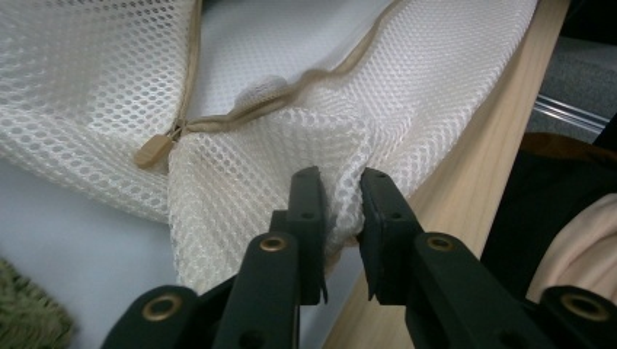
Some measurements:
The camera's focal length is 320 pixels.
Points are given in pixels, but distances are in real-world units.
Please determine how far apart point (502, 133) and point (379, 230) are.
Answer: roughly 14 centimeters
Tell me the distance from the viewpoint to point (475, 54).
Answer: roughly 17 centimeters
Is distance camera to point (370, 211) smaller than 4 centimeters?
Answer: no
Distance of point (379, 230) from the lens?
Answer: roughly 7 centimeters
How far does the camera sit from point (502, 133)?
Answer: roughly 18 centimeters
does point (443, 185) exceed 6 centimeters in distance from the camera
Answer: yes
